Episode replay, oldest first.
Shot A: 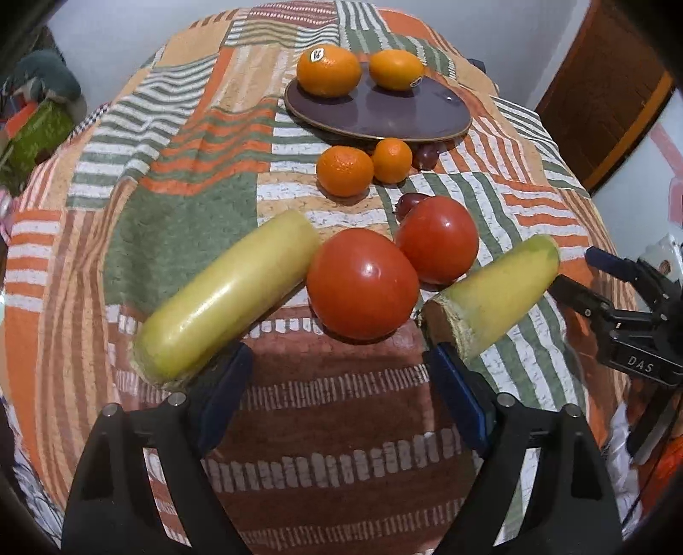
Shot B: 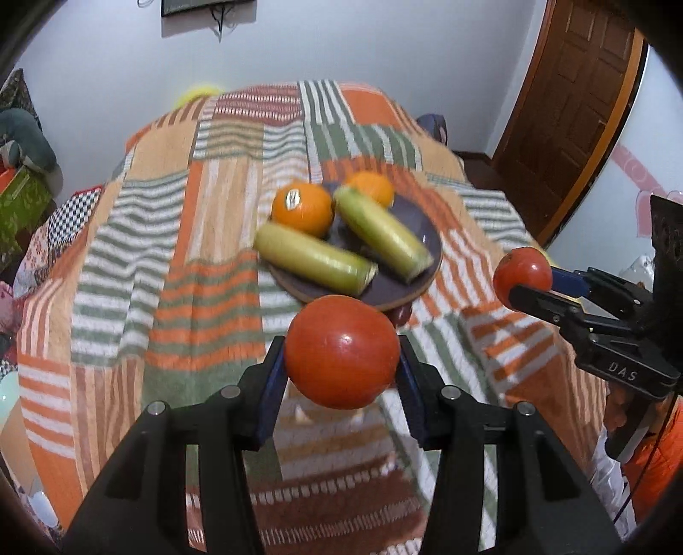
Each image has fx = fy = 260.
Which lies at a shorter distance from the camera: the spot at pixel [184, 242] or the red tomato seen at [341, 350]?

Of the spot at pixel [184, 242] and the red tomato seen at [341, 350], the lower depth value goes to the red tomato seen at [341, 350].

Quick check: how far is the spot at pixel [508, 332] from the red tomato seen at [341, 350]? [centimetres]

The actual distance between the spot at pixel [508, 332] and the red tomato seen at [341, 350] is close to 22.1 cm.

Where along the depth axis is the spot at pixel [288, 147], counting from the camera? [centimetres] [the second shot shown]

The picture puts the spot at pixel [288, 147] at a depth of 37.7 cm.

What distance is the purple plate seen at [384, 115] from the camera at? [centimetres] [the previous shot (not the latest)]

The range from the camera to the purple plate seen at [384, 115] is 22.3 cm.

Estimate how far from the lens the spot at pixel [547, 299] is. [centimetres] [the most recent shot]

From where the picture was taken, the spot at pixel [547, 299] is about 12.5 cm away.

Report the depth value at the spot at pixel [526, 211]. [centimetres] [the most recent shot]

From where the picture was taken, the spot at pixel [526, 211] is about 158.3 cm away.

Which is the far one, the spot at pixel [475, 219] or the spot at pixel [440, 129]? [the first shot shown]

Of the spot at pixel [475, 219] and the spot at pixel [440, 129], the one sitting further away is the spot at pixel [440, 129].

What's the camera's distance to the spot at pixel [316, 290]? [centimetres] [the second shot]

The spot at pixel [316, 290] appears at a camera distance of 23.5 cm.

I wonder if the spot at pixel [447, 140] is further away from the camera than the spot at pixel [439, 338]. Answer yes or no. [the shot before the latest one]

Yes.

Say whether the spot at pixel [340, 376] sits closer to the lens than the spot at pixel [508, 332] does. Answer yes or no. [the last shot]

Yes.

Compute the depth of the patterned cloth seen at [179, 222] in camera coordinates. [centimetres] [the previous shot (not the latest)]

The camera sees the patterned cloth seen at [179, 222] at a depth of 15.3 cm.

